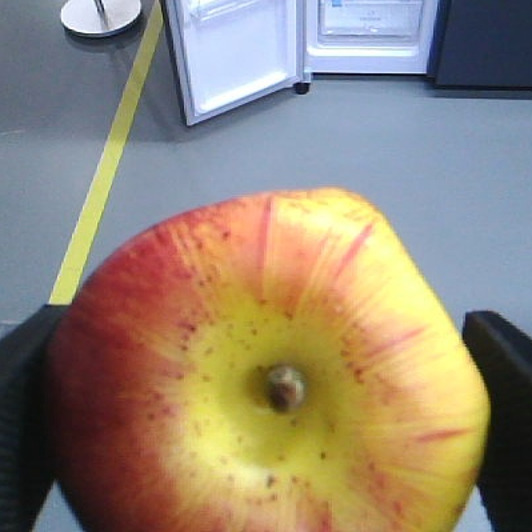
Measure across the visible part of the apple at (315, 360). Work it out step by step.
True size ≈ 6.4 cm
Edge pixels: (47, 360), (470, 360)
Size in the image = 470 - 47 = 423 px
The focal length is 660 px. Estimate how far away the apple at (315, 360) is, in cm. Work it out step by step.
Distance = focal length · true size / size in the image = 660 · 6.4 / 423 = 10.0 cm
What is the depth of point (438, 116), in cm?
184.9
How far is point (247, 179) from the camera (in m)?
1.714
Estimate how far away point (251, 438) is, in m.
0.102
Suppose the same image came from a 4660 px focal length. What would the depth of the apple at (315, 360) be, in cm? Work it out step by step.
Distance = focal length · true size / size in the image = 4660 · 6.4 / 423 = 70.5 cm
